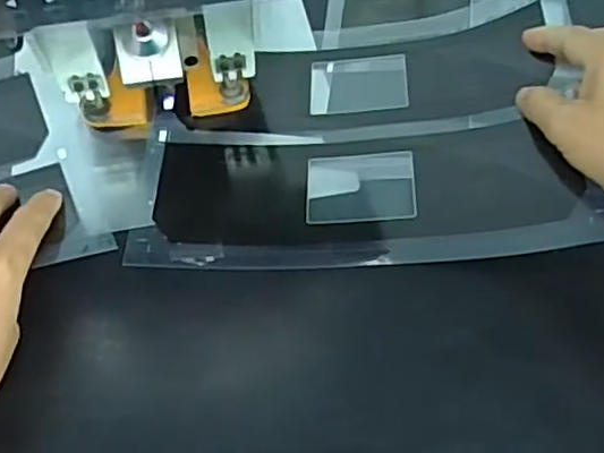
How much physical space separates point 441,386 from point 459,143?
0.513 ft

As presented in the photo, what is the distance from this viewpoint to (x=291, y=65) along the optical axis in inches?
19.93

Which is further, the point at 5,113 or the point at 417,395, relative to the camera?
the point at 5,113

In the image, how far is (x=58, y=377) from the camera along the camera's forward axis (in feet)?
1.227

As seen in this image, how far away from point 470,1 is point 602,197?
0.201 meters

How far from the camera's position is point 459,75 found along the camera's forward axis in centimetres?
46.3

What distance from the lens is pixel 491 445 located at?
0.357 metres

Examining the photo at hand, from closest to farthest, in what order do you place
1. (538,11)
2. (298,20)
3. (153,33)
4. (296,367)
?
(153,33)
(296,367)
(538,11)
(298,20)

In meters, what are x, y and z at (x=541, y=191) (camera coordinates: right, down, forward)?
(0.139, -0.020, 0.400)

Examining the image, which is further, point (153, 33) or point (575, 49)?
point (575, 49)

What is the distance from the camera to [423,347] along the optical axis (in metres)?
0.389

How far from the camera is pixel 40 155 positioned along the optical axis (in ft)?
1.499

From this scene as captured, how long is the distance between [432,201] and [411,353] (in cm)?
9.5

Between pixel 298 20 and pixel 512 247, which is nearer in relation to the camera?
pixel 512 247

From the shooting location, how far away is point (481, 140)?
1.423ft

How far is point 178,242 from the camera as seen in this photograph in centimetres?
42.5

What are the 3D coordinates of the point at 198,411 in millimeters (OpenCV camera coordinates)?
(-56, 100, 373)

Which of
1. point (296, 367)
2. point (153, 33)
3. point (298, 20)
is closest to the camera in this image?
point (153, 33)

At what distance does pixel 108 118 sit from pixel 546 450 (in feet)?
1.115

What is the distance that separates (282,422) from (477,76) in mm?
256

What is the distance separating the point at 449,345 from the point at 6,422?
0.242 m

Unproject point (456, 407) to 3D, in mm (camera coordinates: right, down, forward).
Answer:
(82, 97, 368)

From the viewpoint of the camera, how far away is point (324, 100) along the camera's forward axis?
0.485 metres
